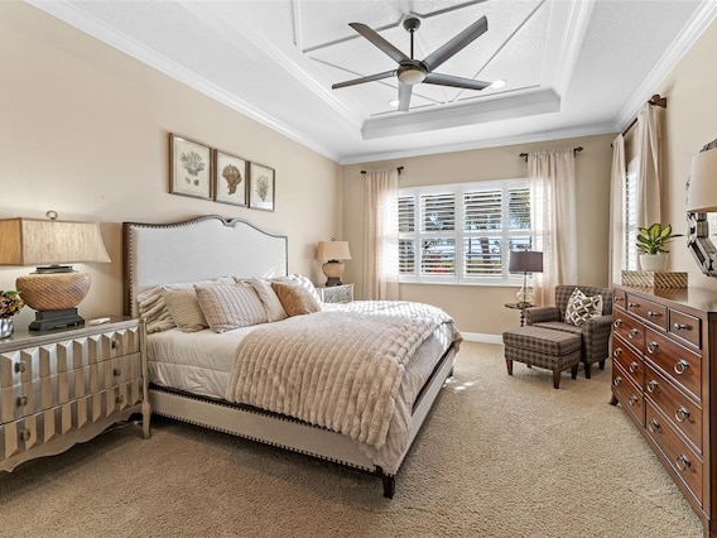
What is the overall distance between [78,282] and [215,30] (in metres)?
2.08

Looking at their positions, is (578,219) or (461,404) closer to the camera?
(461,404)

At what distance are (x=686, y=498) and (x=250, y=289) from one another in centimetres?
304

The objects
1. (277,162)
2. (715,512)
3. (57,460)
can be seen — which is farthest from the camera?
(277,162)

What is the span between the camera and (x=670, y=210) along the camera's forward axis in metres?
2.93

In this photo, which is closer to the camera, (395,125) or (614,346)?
(614,346)

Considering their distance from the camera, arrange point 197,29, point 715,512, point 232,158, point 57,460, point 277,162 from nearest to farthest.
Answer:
point 715,512, point 57,460, point 197,29, point 232,158, point 277,162

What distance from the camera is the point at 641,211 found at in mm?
3200

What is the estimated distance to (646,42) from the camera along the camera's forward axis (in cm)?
269

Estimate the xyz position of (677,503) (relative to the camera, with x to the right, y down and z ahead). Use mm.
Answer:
(1608, 1180, 1722)

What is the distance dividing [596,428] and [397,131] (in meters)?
4.01

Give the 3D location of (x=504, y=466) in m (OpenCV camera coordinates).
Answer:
(0.87, 1.18, 2.07)

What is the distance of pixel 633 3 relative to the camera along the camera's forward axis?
229cm

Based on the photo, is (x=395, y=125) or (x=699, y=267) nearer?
(x=699, y=267)

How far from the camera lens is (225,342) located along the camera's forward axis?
2.32 meters

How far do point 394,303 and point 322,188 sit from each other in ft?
8.98

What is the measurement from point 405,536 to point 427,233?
4419 mm

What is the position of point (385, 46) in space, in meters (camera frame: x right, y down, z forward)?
(0.19, -1.52, 2.38)

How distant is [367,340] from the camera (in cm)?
205

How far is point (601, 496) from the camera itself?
1788mm

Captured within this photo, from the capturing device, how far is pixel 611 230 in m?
4.16

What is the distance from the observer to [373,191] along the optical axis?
5698 millimetres

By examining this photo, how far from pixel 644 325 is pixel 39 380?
11.4 ft
